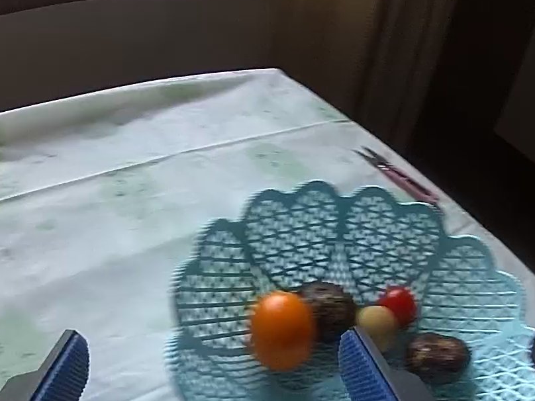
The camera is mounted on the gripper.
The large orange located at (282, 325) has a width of 1.4in.
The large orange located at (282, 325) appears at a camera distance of 7.9in.
